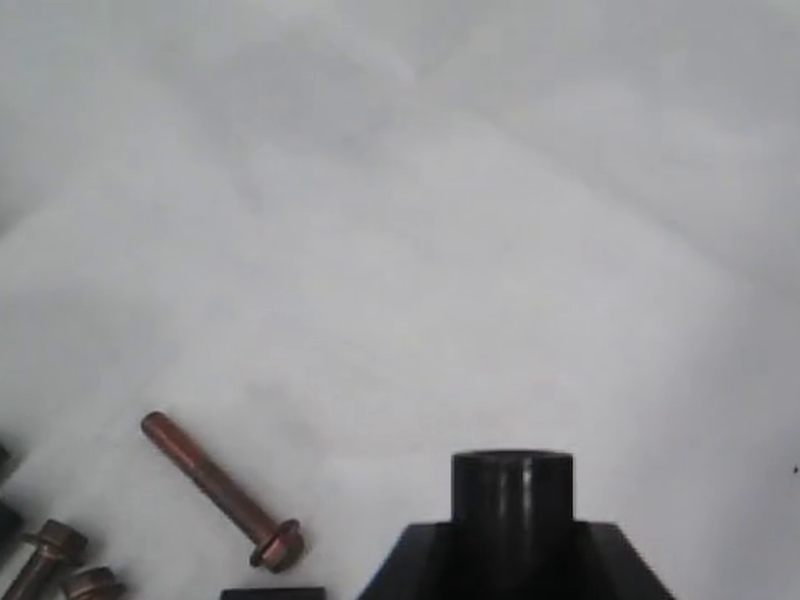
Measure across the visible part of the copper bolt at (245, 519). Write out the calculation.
Physical span ≈ 6.3 cm
Edges: (162, 452), (296, 560)
Apparent span = √((296 - 162)² + (560 - 452)²) = 172 px
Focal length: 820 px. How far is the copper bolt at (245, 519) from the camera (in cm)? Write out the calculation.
Depth = focal length × physical span / apparent span = 820 × 6.3 / 172 = 30.0 cm
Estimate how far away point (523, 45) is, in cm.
43.0
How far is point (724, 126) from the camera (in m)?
0.438
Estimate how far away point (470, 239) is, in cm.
37.3
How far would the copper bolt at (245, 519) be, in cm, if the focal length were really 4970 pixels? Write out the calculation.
Depth = focal length × physical span / apparent span = 4970 × 6.3 / 172 = 182.0 cm
